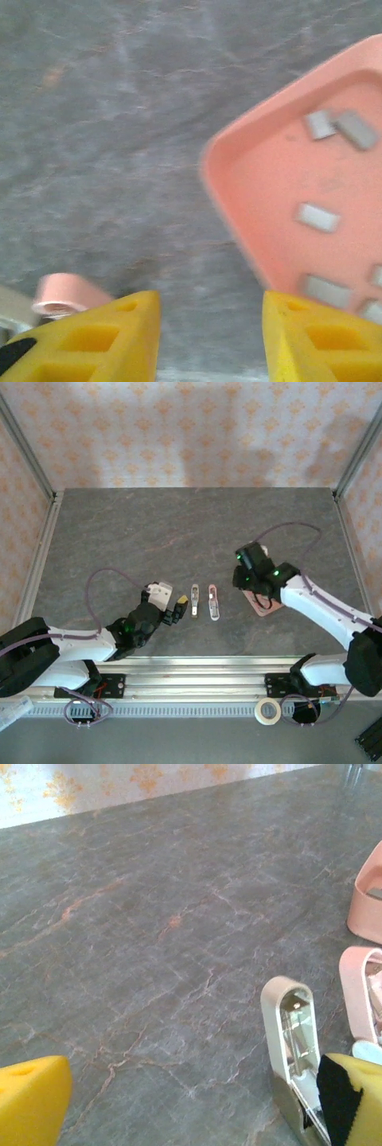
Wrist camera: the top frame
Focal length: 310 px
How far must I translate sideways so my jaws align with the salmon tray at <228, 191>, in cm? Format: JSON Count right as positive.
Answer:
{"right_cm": 1.1}
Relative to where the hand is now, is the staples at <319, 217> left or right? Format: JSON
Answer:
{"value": "right"}
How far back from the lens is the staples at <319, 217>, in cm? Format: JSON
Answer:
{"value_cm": 19.1}
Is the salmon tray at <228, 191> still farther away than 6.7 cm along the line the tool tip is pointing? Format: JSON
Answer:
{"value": true}
